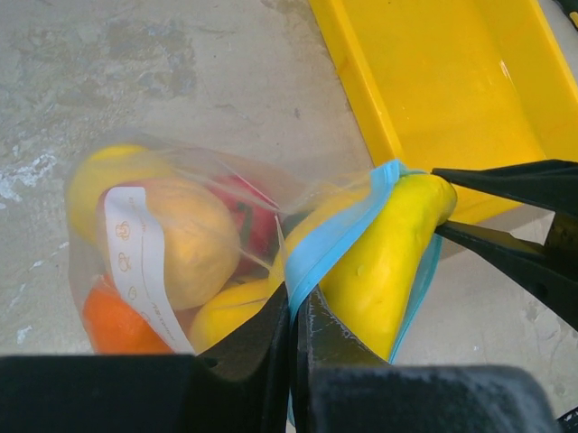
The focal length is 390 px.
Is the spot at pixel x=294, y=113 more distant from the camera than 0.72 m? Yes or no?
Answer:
no
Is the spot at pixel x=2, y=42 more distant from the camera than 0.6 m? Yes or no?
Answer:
no
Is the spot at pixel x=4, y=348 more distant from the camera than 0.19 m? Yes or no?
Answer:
yes
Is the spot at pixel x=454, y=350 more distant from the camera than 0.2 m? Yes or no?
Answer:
yes
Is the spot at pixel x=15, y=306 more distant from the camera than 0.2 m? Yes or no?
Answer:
yes
